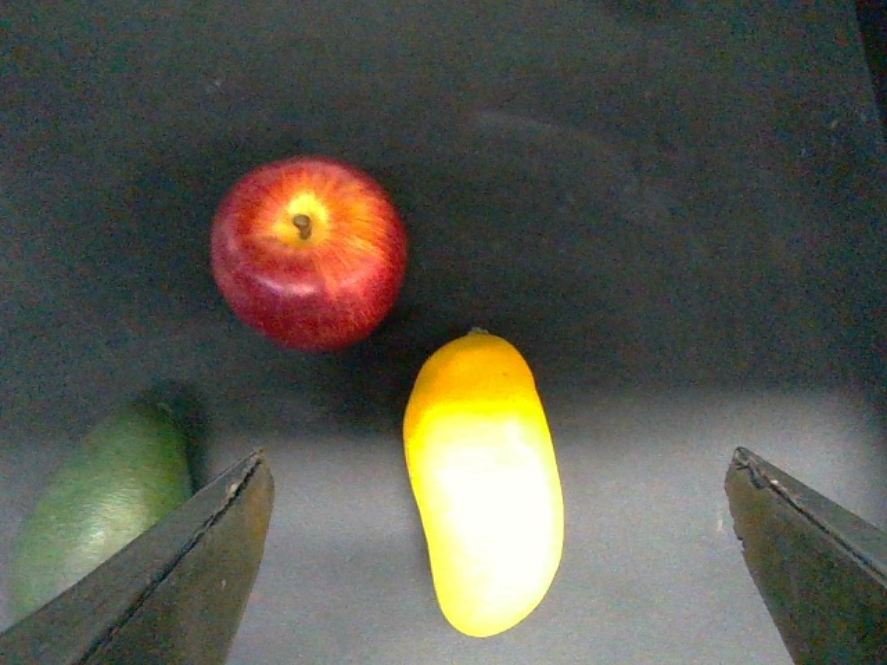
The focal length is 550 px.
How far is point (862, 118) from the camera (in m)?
0.309
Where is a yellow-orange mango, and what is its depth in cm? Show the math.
Location: (487, 486)
Opposite edges: (453, 341), (518, 623)
Span in the image = √((518 − 453)² + (623 − 341)²) = 289 px
Actual span ≈ 11.0 cm
Distance from the camera = focal length × actual span ÷ span in the image = 550 × 11.0 ÷ 289 = 20.9 cm
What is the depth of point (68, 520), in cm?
18.9
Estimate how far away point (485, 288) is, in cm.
27.0
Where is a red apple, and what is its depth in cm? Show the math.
Location: (306, 251)
Opposite edges: (211, 254), (406, 254)
Span in the image = 406 − 211 = 195 px
Actual span ≈ 7.9 cm
Distance from the camera = focal length × actual span ÷ span in the image = 550 × 7.9 ÷ 195 = 22.3 cm
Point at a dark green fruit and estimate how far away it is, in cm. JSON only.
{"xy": [99, 499], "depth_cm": 19.5}
